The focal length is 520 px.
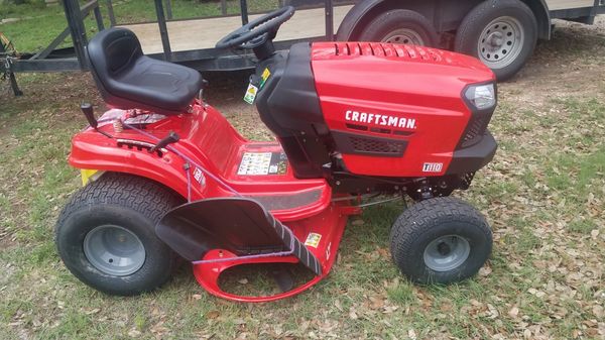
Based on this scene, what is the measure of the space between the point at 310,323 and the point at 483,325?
0.86 metres

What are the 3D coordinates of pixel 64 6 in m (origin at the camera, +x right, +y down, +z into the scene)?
(-2.06, -1.41, 4.49)

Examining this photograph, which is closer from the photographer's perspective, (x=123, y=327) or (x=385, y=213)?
(x=123, y=327)

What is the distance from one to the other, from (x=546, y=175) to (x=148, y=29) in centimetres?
470

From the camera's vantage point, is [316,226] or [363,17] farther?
[363,17]

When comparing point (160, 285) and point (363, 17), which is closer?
point (160, 285)

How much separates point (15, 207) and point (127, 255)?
5.26 feet

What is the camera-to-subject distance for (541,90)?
5465 millimetres

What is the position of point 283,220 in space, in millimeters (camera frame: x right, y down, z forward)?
(-97, 262, 2705)

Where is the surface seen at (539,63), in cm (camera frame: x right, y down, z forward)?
(291, -131, 638)

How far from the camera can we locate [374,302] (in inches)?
108

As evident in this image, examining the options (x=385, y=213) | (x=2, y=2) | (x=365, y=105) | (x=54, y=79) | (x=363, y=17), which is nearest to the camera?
(x=365, y=105)

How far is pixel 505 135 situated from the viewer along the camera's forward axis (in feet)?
14.8

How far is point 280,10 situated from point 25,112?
4172 millimetres

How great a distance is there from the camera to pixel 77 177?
13.9 feet

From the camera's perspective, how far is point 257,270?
297cm

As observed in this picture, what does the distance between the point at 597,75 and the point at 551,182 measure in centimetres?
279

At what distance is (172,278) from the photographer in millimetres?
2930

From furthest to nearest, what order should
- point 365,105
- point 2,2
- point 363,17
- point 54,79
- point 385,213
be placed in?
point 2,2 > point 54,79 > point 363,17 > point 385,213 > point 365,105

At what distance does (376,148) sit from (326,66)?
18.9 inches

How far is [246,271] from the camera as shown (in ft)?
9.77

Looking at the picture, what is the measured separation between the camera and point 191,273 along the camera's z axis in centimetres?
296

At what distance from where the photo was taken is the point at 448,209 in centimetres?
257
